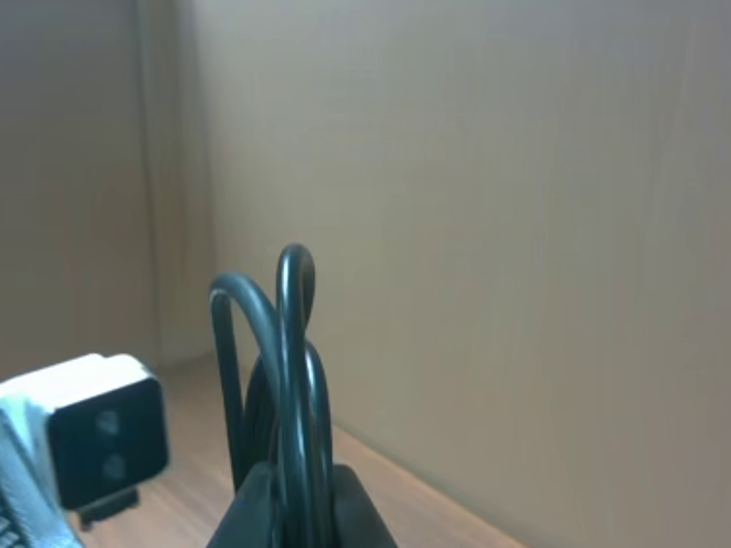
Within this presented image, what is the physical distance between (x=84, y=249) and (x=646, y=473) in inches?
31.41

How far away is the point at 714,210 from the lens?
51.2 cm

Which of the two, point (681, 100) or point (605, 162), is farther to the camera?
point (605, 162)

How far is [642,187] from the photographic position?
547 millimetres

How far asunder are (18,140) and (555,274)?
0.734 m

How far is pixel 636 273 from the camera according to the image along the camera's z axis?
56.8 cm

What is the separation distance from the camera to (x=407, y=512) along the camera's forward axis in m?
0.755

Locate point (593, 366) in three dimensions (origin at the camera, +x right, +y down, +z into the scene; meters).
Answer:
(0.213, 0.087, 0.617)

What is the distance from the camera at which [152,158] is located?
974 mm

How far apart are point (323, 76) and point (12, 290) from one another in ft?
1.806

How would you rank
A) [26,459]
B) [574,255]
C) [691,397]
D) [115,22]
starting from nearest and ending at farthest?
[26,459] < [691,397] < [574,255] < [115,22]

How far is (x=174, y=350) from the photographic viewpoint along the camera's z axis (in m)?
1.074

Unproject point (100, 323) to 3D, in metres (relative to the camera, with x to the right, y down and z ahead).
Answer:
(-0.428, 0.080, 0.980)

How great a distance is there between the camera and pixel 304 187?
2.837 feet

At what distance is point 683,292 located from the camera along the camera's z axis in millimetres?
544

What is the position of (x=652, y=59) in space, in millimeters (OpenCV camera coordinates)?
(226, -171, 518)

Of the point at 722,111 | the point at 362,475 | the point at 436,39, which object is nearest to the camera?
the point at 722,111

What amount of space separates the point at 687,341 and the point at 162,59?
81.2 cm

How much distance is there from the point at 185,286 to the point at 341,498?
3.367 feet

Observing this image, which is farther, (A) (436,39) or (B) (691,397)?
(A) (436,39)

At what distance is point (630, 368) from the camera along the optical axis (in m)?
0.590

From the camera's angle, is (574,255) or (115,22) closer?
(574,255)

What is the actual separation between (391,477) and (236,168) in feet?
1.681
